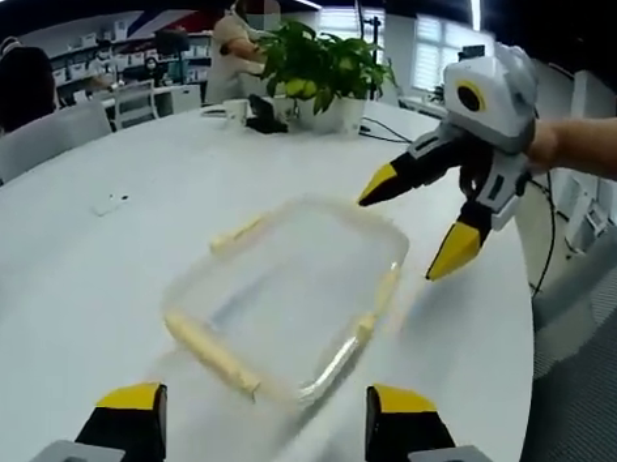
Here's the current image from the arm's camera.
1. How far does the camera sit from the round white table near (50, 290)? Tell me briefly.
Close to 19.8 cm.
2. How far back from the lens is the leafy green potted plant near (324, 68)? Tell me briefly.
I'd say 63.2 cm.
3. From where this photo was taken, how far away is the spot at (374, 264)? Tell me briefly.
29.8 cm, roughly.
